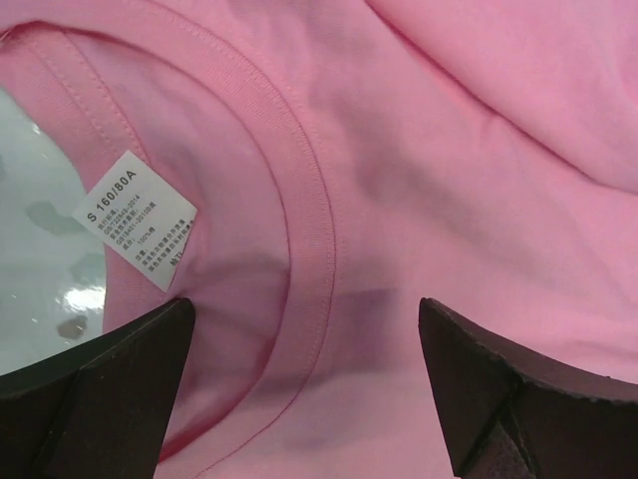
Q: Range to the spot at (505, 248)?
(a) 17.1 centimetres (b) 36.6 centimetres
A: (a) 17.1 centimetres
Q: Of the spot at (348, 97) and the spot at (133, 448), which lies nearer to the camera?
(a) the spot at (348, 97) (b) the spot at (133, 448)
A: (b) the spot at (133, 448)
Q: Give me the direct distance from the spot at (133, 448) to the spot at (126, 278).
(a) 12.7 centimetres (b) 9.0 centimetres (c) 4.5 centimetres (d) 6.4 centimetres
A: (d) 6.4 centimetres
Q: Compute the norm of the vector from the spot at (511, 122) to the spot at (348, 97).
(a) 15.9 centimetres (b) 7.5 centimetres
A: (b) 7.5 centimetres
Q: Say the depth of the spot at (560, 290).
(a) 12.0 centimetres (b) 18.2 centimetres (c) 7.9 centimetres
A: (b) 18.2 centimetres
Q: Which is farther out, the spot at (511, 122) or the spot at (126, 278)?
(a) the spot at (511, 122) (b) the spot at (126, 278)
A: (a) the spot at (511, 122)
